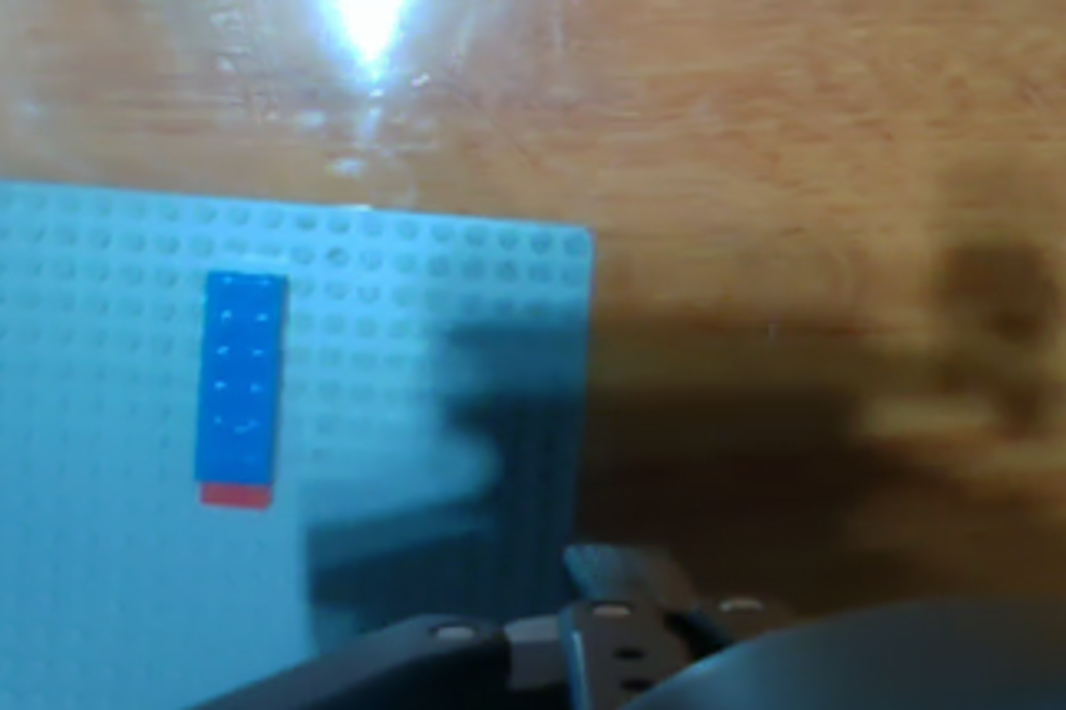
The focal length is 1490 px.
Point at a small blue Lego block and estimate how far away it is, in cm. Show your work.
Pixel: (249, 295)
Edges: (234, 482), (246, 274)
Size in pixels = sqrt((246 - 234)^2 + (482 - 274)^2) = 208 px
Actual size: about 4.9 cm
Distance = focal length * actual size / size in pixels = 1490 * 4.9 / 208 = 35.1 cm
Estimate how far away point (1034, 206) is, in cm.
34.9
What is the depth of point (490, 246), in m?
0.349
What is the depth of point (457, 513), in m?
0.353
